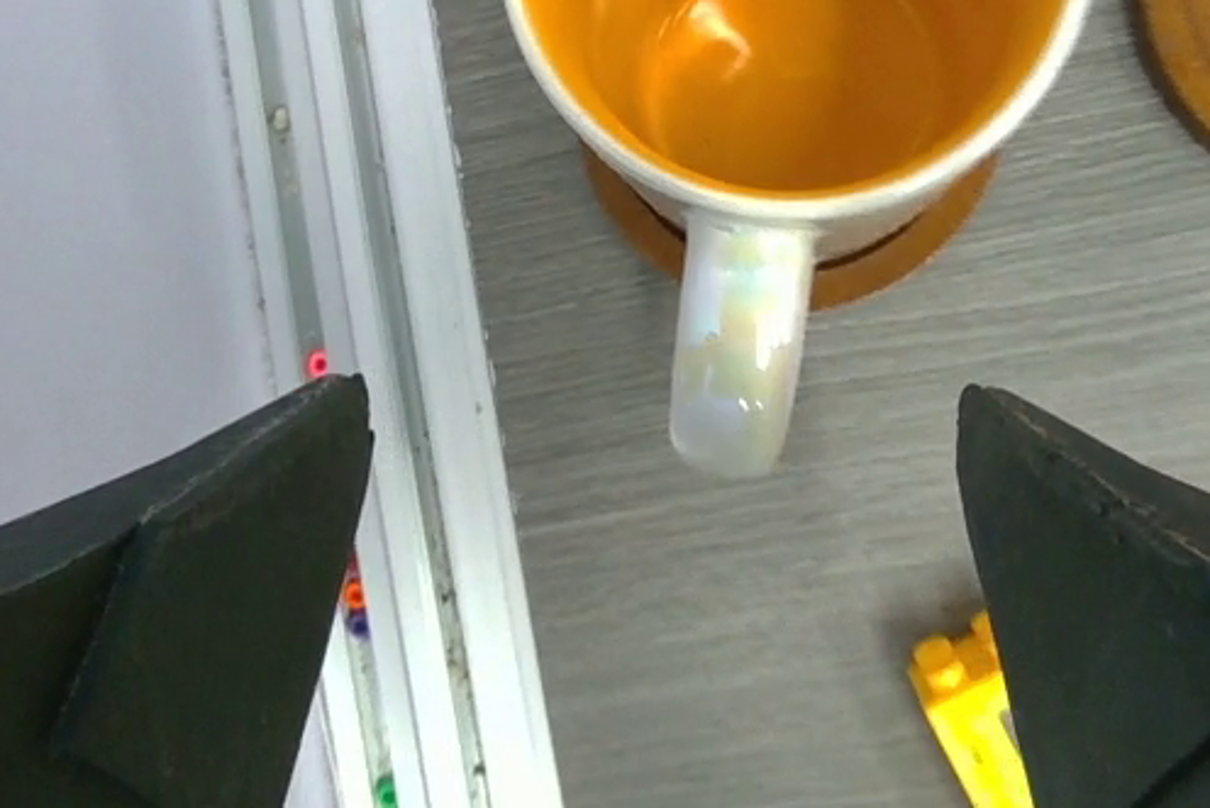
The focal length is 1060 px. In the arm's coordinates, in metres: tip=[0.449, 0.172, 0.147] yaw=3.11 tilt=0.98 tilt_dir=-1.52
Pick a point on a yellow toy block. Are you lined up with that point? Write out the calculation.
Yellow toy block: at (955, 672)
Going straight down, the gripper lands at: (674, 401)
Gap right in the picture ≈ 0.055 m
Gap up in the picture ≈ -0.063 m
Picture right, in the arm's axes = (cos(yaw), sin(yaw)) = (cos(3.11), sin(3.11)) = (-1.000, 0.032)
Picture up, in the arm's axes = (-sin(yaw), cos(yaw)) = (-0.032, -1.000)
Move = gap right × picture right + gap up × picture up = 0.055 × (-1.000, 0.032) + (-0.063) × (-0.032, -1.000) = (-0.053, 0.065) m
New position = tip + move = (0.449, 0.172) + (-0.053, 0.065) = (0.396, 0.237) m
Distance to move = √((-0.053)² + 0.065²) = 0.084 m
Lined up (within 0.02 m)? 0.084 ≥ 0.02, so no
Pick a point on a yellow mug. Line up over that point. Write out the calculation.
Yellow mug: at (759, 101)
Going straight down, the gripper lands at: (674, 401)
Gap right in the picture ≈ 0.011 m
Gap up in the picture ≈ 0.075 m
Picture right, in the arm's axes = (cos(yaw), sin(yaw)) = (cos(3.11), sin(3.11)) = (-1.000, 0.032)
Picture up, in the arm's axes = (-sin(yaw), cos(yaw)) = (-0.032, -1.000)
Move = gap right × picture right + gap up × picture up = 0.011 × (-1.000, 0.032) + 0.075 × (-0.032, -1.000) = (-0.013, -0.075) m
New position = tip + move = (0.449, 0.172) + (-0.013, -0.075) = (0.436, 0.097) m
Distance to move = √((-0.013)² + (-0.075)²) = 0.076 m
Lined up before the move (within 0.02 m)? 0.076 ≥ 0.02, so no
